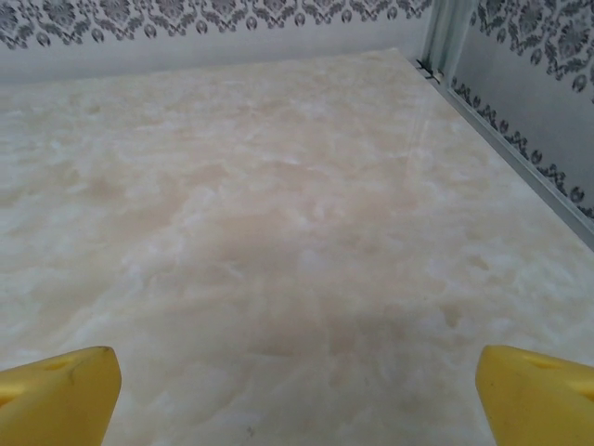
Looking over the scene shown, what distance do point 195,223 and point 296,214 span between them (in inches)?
2.91

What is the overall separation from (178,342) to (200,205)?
0.111 meters

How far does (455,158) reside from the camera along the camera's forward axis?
0.316m

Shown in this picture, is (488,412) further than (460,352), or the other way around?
(460,352)

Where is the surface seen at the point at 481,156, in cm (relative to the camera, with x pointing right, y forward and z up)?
(16.1, 31.7, 6.1)

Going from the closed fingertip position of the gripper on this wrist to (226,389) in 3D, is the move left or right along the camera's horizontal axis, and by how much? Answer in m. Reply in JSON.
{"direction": "left", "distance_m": 0.036}

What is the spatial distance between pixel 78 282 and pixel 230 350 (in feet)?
0.370

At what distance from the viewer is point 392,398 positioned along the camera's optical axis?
0.179 meters

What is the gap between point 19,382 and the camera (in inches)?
2.82

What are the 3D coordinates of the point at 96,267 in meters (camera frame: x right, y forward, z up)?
(-0.132, 0.238, -0.026)

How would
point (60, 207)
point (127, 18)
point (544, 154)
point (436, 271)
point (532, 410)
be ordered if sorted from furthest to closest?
point (127, 18) → point (544, 154) → point (60, 207) → point (436, 271) → point (532, 410)

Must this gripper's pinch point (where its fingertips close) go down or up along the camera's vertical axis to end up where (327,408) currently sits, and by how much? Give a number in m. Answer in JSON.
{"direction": "down", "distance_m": 0.052}

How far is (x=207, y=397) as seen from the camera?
0.592 feet

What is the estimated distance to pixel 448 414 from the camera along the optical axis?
17.3 cm

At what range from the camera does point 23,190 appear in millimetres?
292

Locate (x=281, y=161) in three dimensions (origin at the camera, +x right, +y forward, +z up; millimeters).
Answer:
(-13, 316, 57)

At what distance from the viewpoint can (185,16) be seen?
0.423 meters

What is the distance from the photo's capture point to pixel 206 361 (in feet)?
0.633

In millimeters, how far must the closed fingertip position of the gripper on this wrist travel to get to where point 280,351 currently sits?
108

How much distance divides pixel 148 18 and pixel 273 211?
31.3cm

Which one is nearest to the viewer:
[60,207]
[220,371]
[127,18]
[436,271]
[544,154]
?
[220,371]

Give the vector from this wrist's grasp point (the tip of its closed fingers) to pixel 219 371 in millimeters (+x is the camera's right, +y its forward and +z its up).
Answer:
(-41, 96, -40)

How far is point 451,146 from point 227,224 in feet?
0.696

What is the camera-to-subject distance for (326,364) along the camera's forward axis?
0.191m

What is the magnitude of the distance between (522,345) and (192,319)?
0.602 feet

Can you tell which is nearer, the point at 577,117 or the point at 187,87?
the point at 577,117

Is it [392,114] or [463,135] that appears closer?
[463,135]
